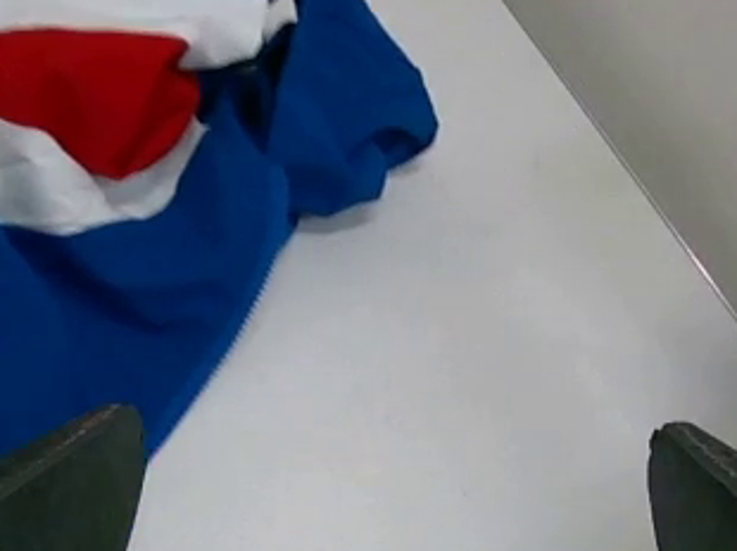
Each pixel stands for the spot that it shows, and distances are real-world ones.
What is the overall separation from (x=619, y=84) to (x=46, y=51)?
2.166 ft

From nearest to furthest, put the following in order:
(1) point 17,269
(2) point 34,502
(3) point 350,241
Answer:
1. (2) point 34,502
2. (1) point 17,269
3. (3) point 350,241

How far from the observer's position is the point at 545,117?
830mm

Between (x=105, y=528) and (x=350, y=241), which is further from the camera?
(x=350, y=241)

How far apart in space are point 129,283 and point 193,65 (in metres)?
0.118

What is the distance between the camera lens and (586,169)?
82.0 cm

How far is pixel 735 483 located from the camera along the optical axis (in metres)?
0.106

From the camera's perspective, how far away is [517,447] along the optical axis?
0.583 meters

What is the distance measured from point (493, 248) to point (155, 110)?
0.300 meters

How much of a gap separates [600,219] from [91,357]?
0.488 metres

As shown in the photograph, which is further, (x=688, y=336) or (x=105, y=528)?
(x=688, y=336)

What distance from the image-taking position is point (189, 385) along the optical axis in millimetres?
467

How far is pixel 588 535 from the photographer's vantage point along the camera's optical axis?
574mm

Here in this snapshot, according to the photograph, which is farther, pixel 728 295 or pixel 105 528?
pixel 728 295

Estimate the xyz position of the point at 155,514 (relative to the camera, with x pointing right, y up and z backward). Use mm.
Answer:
(-97, -110, -431)

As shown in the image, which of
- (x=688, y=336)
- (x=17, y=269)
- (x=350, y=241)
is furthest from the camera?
(x=688, y=336)

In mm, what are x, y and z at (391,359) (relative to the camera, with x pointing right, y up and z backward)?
(14, -51, -567)

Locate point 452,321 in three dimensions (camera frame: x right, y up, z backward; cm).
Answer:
(5.6, -3.1, -61.7)

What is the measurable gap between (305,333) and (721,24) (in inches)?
21.88

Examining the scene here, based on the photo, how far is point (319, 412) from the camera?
515 mm

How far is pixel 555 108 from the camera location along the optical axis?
852 millimetres

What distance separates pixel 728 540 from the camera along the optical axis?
10.5 cm

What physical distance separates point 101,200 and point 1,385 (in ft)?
0.344
